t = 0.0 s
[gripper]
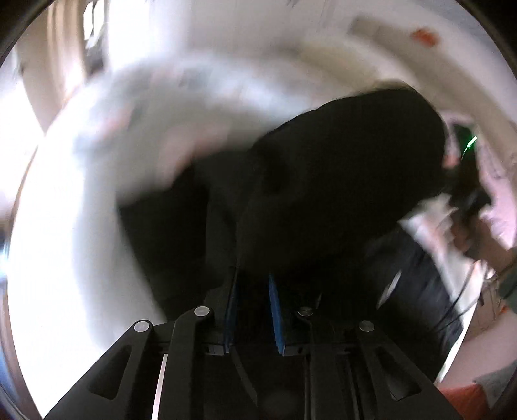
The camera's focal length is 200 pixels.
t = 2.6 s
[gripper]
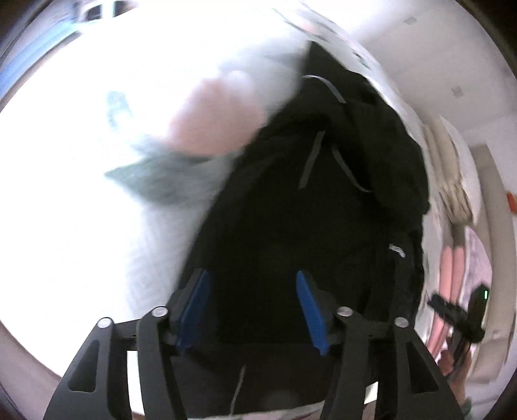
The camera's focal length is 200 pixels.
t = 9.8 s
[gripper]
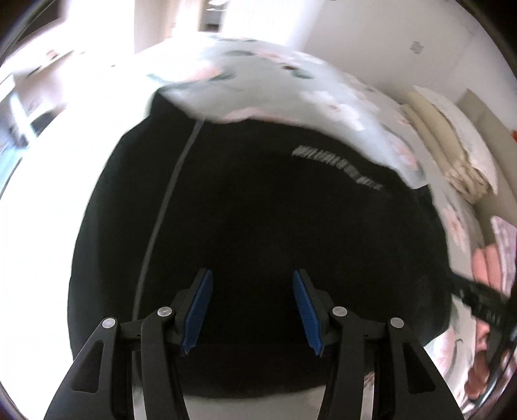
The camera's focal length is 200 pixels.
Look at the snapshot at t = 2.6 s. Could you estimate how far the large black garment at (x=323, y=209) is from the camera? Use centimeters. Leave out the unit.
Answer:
21.1
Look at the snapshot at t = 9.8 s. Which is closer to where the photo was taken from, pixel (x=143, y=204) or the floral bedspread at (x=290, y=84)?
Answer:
pixel (x=143, y=204)
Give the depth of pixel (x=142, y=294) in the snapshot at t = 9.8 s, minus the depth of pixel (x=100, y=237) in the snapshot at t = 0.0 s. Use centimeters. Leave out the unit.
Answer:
-11.1
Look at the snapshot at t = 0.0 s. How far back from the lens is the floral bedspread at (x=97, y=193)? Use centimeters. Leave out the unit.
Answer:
25.1
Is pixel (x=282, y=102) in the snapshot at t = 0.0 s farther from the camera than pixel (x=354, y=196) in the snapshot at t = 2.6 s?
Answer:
Yes.
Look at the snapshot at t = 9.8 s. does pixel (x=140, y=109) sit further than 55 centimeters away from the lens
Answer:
No.
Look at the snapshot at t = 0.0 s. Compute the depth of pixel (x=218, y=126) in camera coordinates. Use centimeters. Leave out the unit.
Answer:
37.8
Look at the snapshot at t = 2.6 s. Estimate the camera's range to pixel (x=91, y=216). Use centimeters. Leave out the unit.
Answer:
12.6
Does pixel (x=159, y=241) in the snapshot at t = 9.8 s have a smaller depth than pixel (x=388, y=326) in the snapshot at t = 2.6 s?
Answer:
No.
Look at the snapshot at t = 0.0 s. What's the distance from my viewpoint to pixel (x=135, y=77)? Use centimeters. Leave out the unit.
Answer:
50.4
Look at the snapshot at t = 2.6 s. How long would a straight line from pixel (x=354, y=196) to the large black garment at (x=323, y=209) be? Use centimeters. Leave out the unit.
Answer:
5.7
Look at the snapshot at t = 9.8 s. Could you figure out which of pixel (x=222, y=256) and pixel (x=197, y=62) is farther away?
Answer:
pixel (x=197, y=62)
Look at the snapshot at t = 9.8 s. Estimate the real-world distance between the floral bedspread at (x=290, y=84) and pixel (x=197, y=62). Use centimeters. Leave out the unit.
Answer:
24.7
